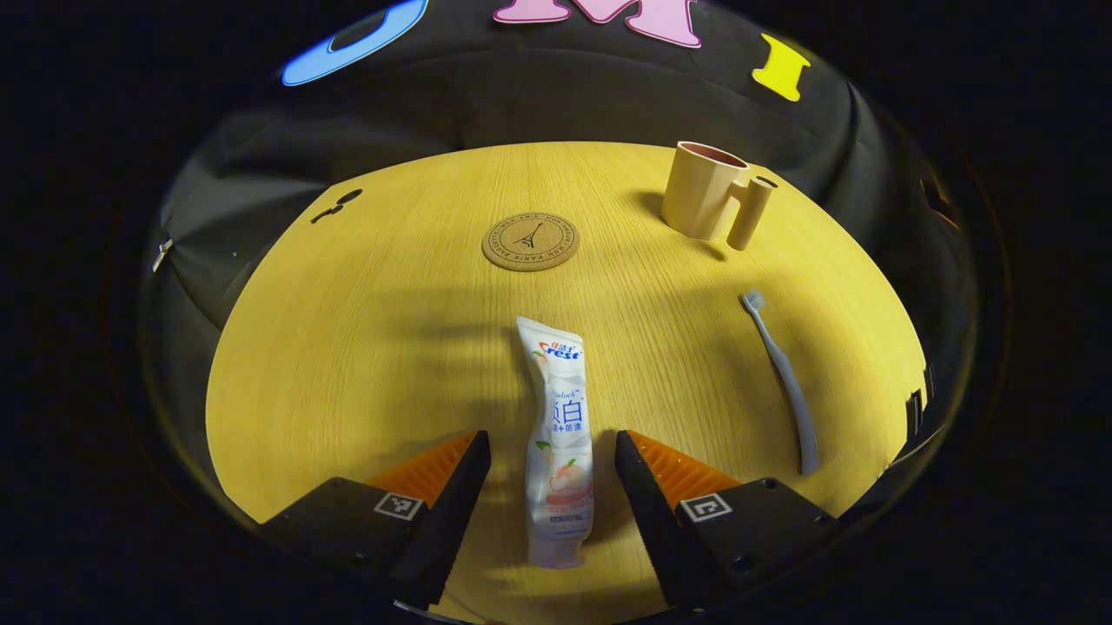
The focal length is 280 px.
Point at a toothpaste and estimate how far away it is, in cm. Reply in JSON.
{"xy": [558, 365], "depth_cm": 14.8}
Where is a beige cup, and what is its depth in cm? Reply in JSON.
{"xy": [708, 179], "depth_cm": 19.9}
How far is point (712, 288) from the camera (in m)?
0.217
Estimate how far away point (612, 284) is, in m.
0.220
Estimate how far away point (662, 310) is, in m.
0.204
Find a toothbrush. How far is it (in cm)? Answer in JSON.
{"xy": [751, 300], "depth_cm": 20.2}
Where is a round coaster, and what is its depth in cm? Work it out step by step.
Position in the image: (531, 241)
Edge pixels: (483, 242), (579, 242)
Apparent size = 579 - 483 = 96 px
Actual size ≈ 9.0 cm
Depth = focal length · actual size / apparent size = 280 · 9.0 / 96 = 26.2 cm
